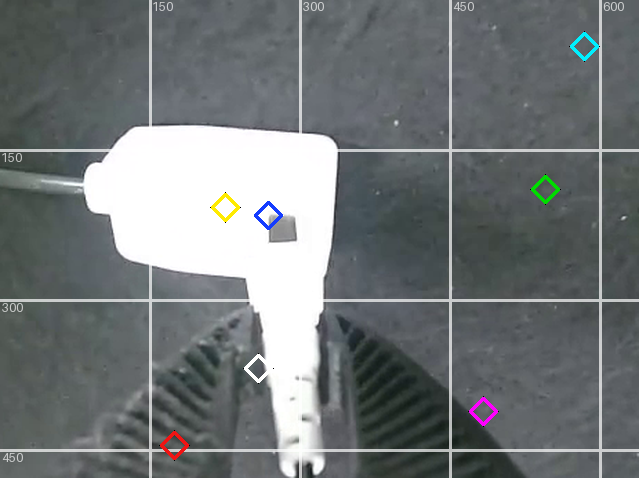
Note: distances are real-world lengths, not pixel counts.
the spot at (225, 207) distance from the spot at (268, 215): 0.9 centimeters
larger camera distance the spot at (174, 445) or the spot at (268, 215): the spot at (268, 215)
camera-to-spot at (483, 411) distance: 18.5 centimeters
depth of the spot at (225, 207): 12.9 centimeters
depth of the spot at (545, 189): 14.5 centimeters
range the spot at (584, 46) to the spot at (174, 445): 10.8 centimeters
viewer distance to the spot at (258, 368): 12.5 centimeters
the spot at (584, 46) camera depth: 12.7 centimeters
